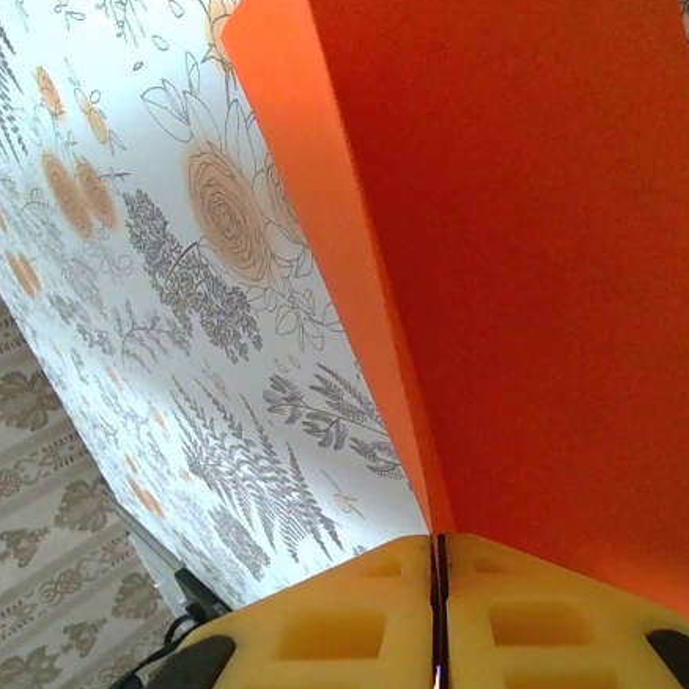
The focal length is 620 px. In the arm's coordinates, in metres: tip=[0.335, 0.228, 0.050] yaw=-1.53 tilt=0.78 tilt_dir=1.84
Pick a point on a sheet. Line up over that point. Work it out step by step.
Sheet: pixel (552, 235)
Spot straight below the gripper: (573, 435)
Offset right in the picture ≈ -0.008 m
Offset up in the picture ≈ 0.038 m
Picture right, in the arm's axes = (cos(yaw), sin(yaw)) = (cos(-1.53), sin(-1.53)) = (0.041, -0.999)
Picture up, in the arm's axes = (-sin(yaw), cos(yaw)) = (0.999, 0.041)
Move = offset right × picture right + offset up × picture up = -0.008 × (0.041, -0.999) + 0.038 × (0.999, 0.041) = (0.038, 0.010) m
New position = tip + move = (0.335, 0.228) + (0.038, 0.010) = (0.373, 0.238) m
Length of the move = √(0.038² + 0.010²) = 0.039 m
Lined up before the move (within 0.02 m)? 0.039 ≥ 0.02, so no
